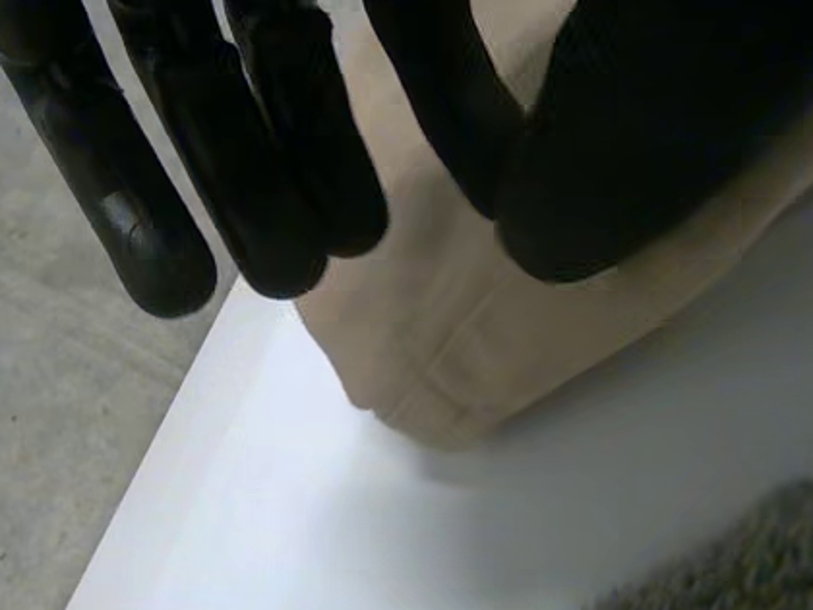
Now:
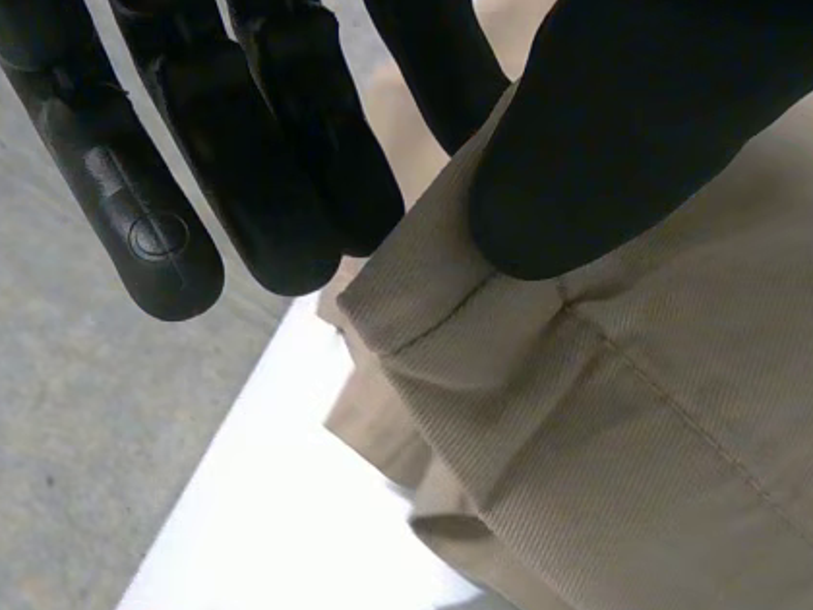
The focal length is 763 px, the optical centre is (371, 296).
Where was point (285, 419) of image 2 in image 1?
[209, 463]
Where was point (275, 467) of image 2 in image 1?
[203, 522]
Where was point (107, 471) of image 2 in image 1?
out of view
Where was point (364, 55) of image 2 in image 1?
hidden
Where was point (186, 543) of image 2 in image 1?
out of view
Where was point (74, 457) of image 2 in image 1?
out of view
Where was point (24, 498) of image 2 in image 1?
out of view
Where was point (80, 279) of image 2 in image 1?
out of view
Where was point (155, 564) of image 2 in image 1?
out of view
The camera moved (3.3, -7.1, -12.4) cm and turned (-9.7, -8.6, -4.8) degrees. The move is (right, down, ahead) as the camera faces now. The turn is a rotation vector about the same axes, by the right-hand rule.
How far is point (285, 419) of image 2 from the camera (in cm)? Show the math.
Same point in image 1: (209, 463)
Lens distortion: small
Without the rotation = (209, 463) rotated by (9.7, 8.6, 4.8) degrees = (321, 320)
Parallax in y = 320 - 419 = -99 px
Pixels from centre = 320 - 296 = 24 px
Depth = (focal length * move down - pixels from centre * move ahead) / parallax = (763 * (-7.1) - 24 * (-12.4)) / (-99) = (-5417.3 - (-297.6)) / (-99) = -5119.7 / (-99) = 51.7 cm
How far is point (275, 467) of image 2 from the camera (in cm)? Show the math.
Same point in image 1: (203, 522)
Lens distortion: small
Without the rotation = (203, 522) rotated by (9.7, 8.6, 4.8) degrees = (312, 374)
Parallax in y = 374 - 467 = -93 px
Pixels from centre = 374 - 296 = 78 px
Depth = (focal length * move down - pixels from centre * move ahead) / parallax = (763 * (-7.1) - 78 * (-12.4)) / (-93) = (-5417.3 - (-967.2)) / (-93) = -4450.1 / (-93) = 47.9 cm
